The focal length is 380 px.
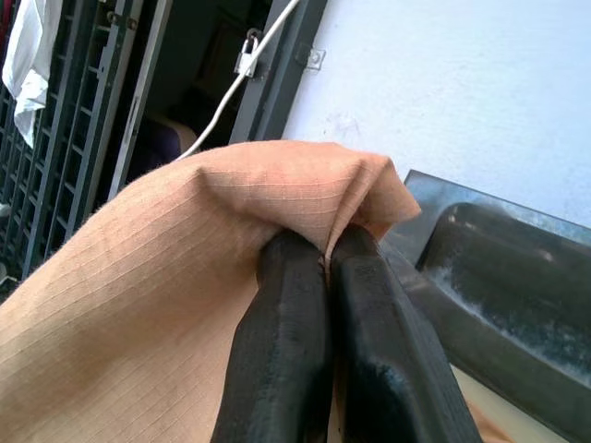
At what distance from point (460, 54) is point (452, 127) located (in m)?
0.107

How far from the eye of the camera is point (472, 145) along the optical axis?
528mm

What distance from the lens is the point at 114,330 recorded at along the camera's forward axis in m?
0.082

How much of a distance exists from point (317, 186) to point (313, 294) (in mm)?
24

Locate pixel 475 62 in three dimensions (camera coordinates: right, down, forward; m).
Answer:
(0.255, -0.220, 0.532)

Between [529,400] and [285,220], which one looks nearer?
[285,220]

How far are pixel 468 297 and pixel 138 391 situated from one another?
391 mm

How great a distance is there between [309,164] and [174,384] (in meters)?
0.062

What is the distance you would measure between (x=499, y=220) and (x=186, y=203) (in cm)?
40.4

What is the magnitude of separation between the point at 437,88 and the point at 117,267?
59.2 cm

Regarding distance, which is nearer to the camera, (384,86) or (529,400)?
(529,400)

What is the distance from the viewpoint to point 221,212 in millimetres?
83

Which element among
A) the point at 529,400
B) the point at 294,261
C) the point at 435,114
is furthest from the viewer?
the point at 435,114

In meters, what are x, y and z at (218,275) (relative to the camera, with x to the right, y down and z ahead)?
(-0.018, 0.014, 0.087)

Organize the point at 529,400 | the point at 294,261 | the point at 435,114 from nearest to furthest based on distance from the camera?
the point at 294,261
the point at 529,400
the point at 435,114

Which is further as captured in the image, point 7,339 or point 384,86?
point 384,86

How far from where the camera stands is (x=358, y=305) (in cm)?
6.3

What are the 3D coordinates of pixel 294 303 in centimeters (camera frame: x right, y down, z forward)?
(0.0, 1.4, 6.2)

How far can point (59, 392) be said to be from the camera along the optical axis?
0.084m

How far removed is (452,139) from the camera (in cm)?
54.9

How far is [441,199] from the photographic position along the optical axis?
452mm

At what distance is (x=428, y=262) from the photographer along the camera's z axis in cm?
43.6

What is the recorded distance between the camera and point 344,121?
68.6 centimetres
